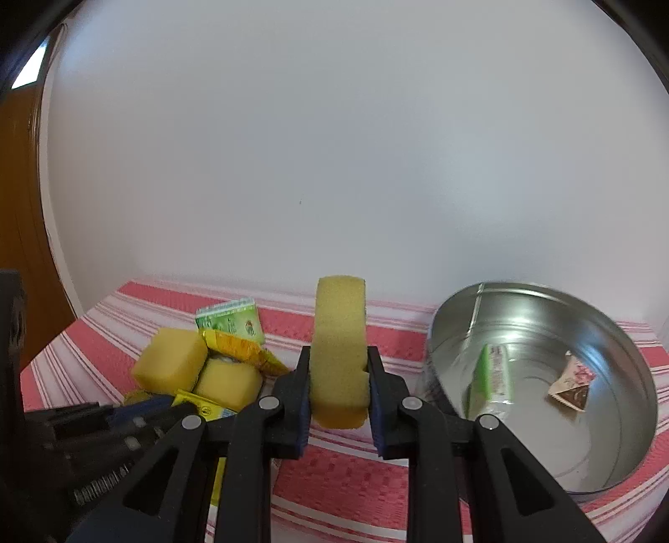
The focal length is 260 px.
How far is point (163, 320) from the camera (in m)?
0.32
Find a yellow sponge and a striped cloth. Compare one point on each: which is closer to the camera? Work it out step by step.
Yellow sponge: at (341, 351), depth ≈ 10.1 cm
Striped cloth: at (335, 472), depth ≈ 14.4 cm
Comparison: 10.1 < 14.4
Closer to the camera: yellow sponge
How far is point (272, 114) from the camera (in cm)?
27.7
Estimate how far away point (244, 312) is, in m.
0.26
